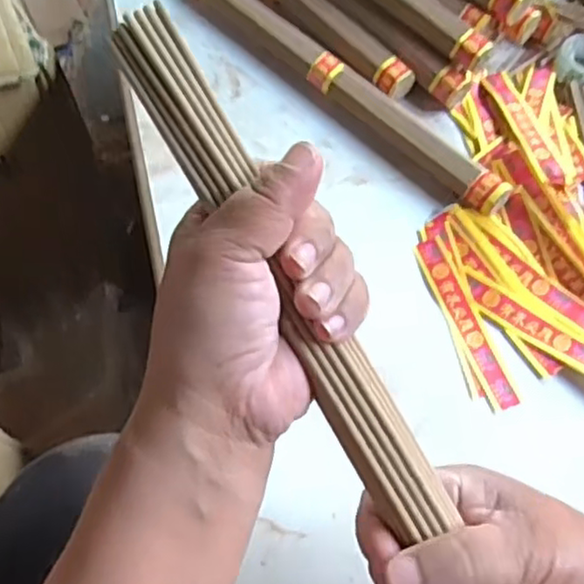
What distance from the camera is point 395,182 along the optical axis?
48.3 cm

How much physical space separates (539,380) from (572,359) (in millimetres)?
24

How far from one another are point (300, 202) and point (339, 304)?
4.0 centimetres

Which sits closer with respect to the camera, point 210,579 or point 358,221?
point 210,579

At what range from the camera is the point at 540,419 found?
1.344ft

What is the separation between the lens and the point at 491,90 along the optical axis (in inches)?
20.59

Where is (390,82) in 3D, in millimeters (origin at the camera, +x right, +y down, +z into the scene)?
(74, -158, 506)

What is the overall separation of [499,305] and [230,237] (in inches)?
10.06

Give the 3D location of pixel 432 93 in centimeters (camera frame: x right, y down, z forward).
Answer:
(10.7, -15.2, 51.6)

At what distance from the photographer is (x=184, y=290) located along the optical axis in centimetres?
23.7

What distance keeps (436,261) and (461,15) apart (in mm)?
202

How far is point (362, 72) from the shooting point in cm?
52.1

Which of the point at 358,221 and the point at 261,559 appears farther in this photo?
the point at 358,221

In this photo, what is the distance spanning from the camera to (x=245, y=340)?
0.236m

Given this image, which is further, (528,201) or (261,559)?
(528,201)

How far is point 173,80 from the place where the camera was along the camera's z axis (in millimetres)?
248

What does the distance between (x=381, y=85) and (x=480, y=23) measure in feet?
0.285

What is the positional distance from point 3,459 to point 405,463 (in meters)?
0.336

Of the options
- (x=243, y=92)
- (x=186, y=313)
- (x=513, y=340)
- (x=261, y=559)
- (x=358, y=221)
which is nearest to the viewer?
(x=186, y=313)

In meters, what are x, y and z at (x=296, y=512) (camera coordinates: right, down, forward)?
(0.002, 0.120, 0.377)

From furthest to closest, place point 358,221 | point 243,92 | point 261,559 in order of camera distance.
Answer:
point 243,92, point 358,221, point 261,559

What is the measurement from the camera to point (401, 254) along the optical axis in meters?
0.461

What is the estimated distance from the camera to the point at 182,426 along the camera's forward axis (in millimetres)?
239
